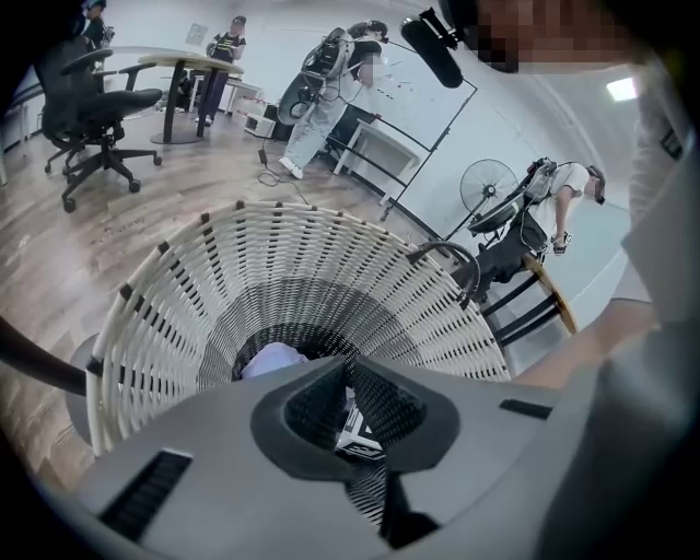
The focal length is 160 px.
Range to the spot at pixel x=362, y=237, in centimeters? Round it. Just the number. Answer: 25
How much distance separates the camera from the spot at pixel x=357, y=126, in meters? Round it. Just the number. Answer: 1.72
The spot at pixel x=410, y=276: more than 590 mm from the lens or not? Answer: No.
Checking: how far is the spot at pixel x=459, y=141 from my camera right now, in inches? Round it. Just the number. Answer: 61
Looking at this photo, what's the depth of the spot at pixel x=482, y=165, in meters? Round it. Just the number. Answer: 1.48
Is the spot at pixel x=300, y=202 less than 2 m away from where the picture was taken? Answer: Yes.
